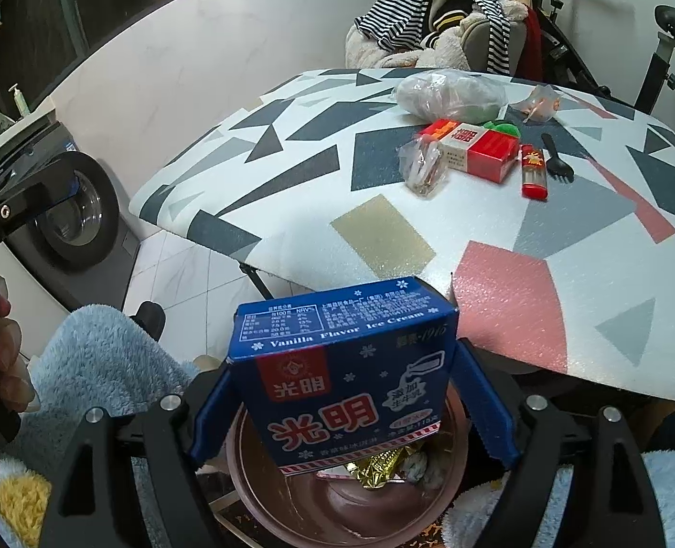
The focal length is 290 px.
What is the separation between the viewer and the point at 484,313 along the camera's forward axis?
15.1 centimetres

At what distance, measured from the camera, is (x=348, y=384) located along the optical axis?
0.098 meters

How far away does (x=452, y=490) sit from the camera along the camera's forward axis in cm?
20.2

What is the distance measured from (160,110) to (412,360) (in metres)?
1.333

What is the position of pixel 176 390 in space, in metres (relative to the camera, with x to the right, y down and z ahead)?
(-0.218, 0.158, 0.333)

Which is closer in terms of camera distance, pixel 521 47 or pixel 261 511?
pixel 261 511

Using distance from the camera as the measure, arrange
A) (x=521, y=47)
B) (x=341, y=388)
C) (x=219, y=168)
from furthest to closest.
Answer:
(x=521, y=47) > (x=219, y=168) > (x=341, y=388)

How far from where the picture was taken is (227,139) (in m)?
0.442

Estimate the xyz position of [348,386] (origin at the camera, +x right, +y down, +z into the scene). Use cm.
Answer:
(0.4, 4.0, 9.9)

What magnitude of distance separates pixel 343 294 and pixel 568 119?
16.13 inches

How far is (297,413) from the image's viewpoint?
0.325ft

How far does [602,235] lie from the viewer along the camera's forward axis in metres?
0.150

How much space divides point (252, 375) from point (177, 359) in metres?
0.882

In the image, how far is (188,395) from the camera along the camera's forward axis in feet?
0.251

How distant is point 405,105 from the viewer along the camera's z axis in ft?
1.001

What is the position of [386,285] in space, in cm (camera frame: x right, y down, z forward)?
(2.1, 0.5, 12.3)

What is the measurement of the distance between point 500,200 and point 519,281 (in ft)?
0.257

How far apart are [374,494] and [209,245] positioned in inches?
16.85

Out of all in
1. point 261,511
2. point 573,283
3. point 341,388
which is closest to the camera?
point 341,388

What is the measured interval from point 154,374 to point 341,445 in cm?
29.3

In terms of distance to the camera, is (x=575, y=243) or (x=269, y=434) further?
(x=575, y=243)

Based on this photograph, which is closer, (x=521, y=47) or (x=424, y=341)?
(x=424, y=341)

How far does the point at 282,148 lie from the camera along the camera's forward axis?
0.350 m
